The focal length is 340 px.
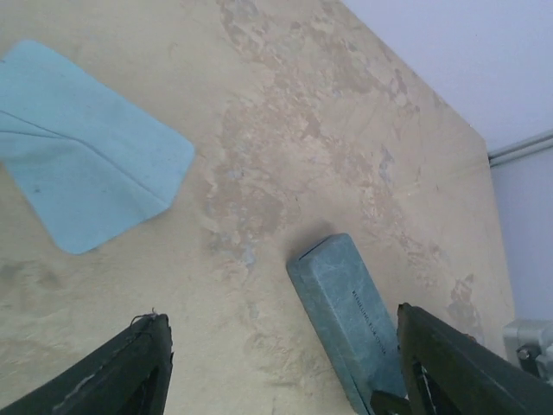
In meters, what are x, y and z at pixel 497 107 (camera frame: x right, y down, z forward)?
(0.440, -0.202, 0.669)

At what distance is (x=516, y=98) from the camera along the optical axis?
641 mm

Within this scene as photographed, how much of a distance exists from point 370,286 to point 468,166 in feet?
1.537

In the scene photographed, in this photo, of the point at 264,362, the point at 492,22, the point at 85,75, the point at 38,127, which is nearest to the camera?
the point at 38,127

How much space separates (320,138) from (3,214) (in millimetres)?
298

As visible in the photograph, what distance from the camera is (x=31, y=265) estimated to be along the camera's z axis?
0.628ft

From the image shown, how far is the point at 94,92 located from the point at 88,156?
51 millimetres

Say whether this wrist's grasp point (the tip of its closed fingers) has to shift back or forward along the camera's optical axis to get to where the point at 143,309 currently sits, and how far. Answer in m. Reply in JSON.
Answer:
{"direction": "forward", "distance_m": 0.127}

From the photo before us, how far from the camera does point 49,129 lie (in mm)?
216

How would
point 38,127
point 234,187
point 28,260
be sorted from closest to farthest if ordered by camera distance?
1. point 28,260
2. point 38,127
3. point 234,187

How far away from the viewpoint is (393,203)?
44.7 cm

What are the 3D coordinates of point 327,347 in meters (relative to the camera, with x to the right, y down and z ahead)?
(0.045, 0.124, 0.301)

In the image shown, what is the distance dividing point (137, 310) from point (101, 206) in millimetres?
73

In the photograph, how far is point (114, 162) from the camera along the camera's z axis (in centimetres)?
23.6

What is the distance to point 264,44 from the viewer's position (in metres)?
0.372

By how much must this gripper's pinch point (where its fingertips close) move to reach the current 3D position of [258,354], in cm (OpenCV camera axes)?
(-1.6, 8.1, 17.0)

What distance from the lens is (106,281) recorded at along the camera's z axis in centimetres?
21.3

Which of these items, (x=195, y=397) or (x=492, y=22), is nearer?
(x=195, y=397)

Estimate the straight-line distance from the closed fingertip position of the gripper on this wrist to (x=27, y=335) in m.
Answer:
0.167

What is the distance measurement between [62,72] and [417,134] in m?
0.496

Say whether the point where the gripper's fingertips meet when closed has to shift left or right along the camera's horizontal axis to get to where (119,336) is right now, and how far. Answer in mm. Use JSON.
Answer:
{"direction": "left", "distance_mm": 38}

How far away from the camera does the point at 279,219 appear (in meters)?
0.316

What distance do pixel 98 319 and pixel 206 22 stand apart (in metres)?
0.281

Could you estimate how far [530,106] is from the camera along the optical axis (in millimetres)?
656

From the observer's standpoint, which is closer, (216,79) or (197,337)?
(197,337)

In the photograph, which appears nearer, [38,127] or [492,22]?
[38,127]

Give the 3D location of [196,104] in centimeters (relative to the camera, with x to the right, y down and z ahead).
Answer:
(-7.1, -9.1, 29.3)
